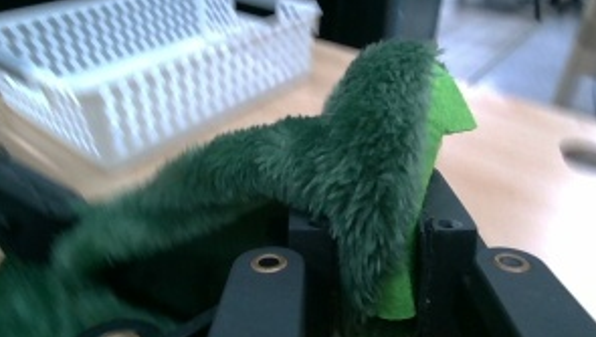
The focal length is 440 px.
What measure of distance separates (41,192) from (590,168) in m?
0.412

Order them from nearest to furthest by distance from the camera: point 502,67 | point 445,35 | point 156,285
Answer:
point 156,285
point 502,67
point 445,35

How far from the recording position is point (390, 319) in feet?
0.271

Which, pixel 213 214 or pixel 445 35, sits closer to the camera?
pixel 213 214

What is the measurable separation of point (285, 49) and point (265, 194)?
1.364 ft

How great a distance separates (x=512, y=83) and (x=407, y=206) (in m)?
2.357

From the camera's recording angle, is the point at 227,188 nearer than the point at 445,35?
Yes

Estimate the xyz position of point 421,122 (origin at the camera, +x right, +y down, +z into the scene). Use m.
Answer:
(0.025, -0.009, 0.087)

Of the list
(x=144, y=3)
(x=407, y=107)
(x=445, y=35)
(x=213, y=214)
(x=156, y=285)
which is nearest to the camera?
(x=407, y=107)

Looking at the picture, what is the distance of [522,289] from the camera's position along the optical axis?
0.064 m

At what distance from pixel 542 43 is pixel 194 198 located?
3063mm

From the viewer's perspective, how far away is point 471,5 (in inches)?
130.62

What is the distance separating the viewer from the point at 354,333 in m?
0.084

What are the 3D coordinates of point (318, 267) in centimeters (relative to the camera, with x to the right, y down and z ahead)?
(0.4, 1.8, 8.0)

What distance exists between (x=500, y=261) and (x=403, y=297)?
0.019 meters

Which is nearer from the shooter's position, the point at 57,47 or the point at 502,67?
the point at 57,47

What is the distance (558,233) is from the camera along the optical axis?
12.13 inches

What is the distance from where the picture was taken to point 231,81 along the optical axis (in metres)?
0.442

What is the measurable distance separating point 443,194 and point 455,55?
258.7 cm

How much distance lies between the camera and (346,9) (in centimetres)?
154.4

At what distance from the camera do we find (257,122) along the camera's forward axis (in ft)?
1.476

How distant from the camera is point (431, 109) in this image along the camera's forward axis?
9.2cm

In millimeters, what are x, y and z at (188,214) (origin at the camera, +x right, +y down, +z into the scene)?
(-29, 12, 120)
